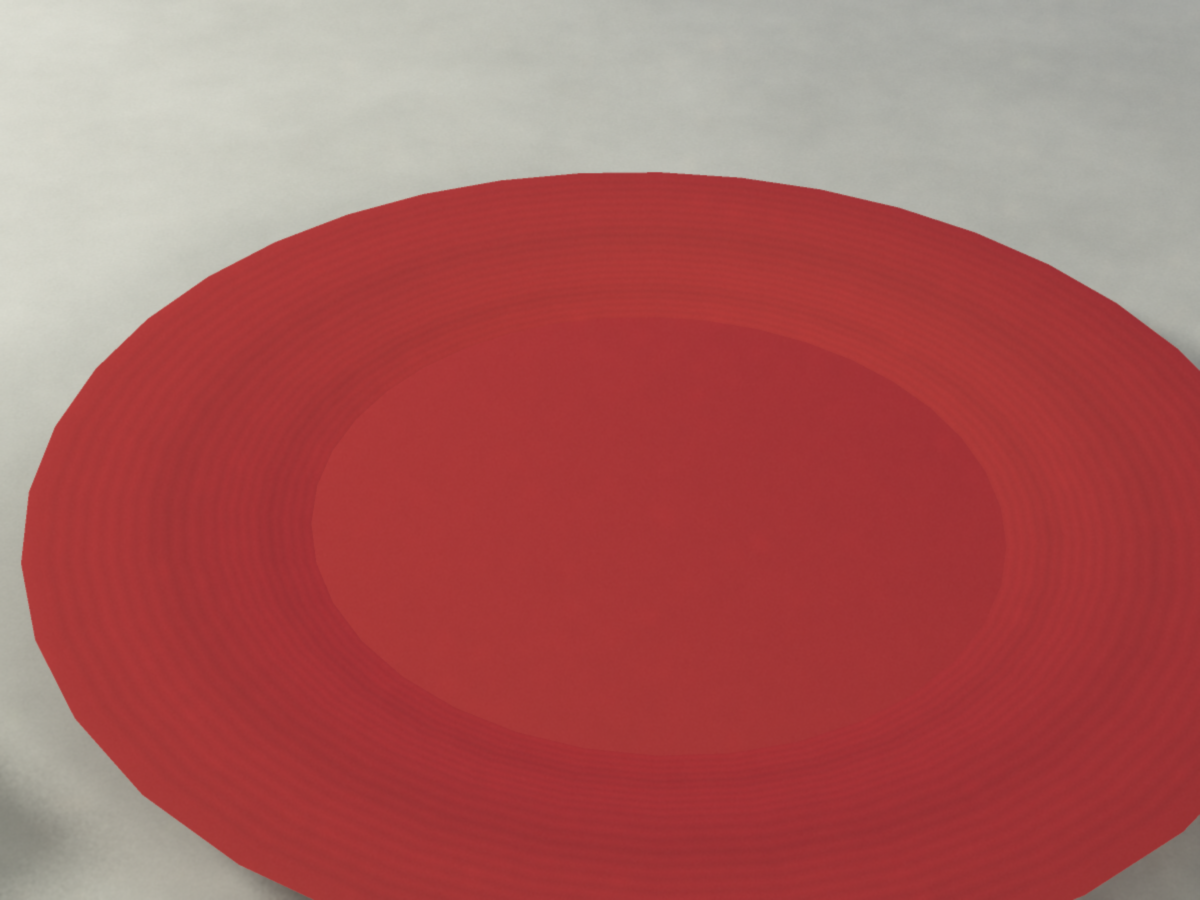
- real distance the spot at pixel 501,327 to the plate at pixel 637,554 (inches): 3.4
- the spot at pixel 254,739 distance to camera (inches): 9.6
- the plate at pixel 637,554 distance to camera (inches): 11.6
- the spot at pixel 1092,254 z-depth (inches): 15.8
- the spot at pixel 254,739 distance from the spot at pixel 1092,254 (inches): 10.4
